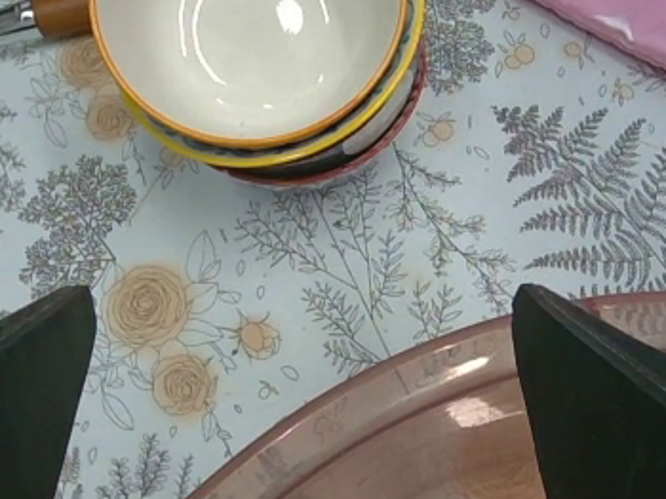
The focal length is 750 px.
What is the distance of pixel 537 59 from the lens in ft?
1.224

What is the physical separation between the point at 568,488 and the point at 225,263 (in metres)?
0.247

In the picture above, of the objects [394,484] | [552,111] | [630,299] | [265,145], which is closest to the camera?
[630,299]

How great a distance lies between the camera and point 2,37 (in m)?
0.383

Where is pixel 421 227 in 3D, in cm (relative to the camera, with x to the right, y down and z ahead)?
(4.1, -1.0, 34.9)

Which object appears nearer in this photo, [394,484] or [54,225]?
[394,484]

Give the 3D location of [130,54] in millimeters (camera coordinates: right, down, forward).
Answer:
(-72, -69, 260)

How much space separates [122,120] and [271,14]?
136 millimetres

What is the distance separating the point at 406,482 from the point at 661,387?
0.231m

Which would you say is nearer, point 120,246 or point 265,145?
point 265,145

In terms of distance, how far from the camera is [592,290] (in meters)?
0.332

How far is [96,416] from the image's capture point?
33.2 centimetres

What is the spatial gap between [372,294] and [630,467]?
244 millimetres

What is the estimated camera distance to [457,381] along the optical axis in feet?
0.555

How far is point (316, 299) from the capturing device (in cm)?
34.1

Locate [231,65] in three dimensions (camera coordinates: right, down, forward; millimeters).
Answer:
(-38, -68, 274)

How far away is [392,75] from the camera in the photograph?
0.263 meters

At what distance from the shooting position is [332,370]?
330 millimetres

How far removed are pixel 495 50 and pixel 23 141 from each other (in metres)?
0.249

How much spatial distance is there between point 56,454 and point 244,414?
202mm

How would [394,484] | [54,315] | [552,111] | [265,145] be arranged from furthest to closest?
1. [552,111]
2. [394,484]
3. [265,145]
4. [54,315]

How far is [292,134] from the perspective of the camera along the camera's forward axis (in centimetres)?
25.6

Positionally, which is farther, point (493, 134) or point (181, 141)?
point (493, 134)
